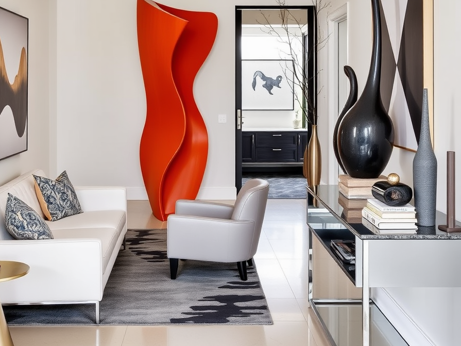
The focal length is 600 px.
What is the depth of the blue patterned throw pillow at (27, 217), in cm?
352.3
